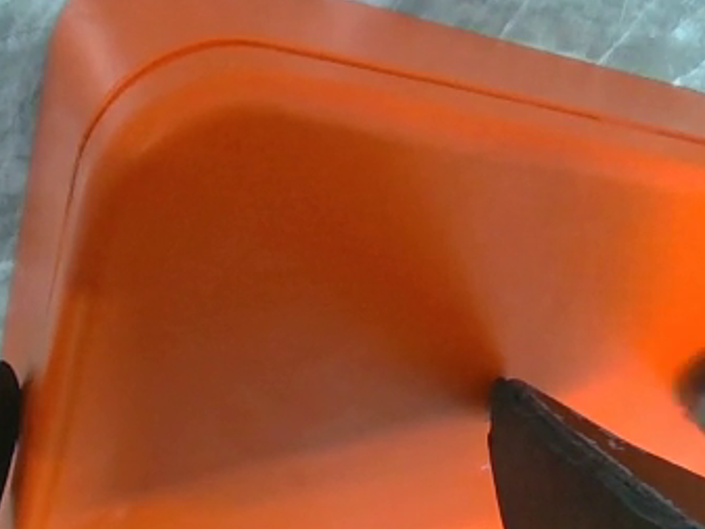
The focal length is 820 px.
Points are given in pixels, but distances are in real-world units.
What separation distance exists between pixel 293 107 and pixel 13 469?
83 mm

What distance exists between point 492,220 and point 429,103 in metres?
0.021

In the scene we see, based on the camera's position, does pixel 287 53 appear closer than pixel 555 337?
Yes

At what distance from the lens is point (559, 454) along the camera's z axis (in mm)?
113

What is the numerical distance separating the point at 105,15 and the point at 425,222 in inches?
2.42

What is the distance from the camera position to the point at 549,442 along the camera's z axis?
4.66 inches

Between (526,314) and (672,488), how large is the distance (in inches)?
1.98

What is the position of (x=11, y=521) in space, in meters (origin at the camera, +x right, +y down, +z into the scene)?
(-0.060, 0.045, 0.137)

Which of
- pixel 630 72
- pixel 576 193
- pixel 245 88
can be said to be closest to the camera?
pixel 245 88

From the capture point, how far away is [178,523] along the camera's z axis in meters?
0.141

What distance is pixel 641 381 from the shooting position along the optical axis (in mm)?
163

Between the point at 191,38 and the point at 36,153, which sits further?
the point at 36,153

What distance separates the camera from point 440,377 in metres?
0.143

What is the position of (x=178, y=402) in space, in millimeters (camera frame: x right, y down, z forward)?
(-28, 22, 127)

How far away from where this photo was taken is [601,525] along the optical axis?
0.099 metres

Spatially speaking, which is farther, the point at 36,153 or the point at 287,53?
the point at 36,153

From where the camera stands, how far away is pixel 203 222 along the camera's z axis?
11.2 centimetres

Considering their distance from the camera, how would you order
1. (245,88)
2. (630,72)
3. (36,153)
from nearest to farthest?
(245,88)
(36,153)
(630,72)

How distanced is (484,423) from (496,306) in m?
0.027

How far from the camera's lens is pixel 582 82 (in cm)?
17.1

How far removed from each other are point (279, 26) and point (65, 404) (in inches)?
2.66

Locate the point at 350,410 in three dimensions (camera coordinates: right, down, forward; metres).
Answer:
(0.000, 0.025, 0.141)

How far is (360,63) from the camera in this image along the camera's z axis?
0.406 ft
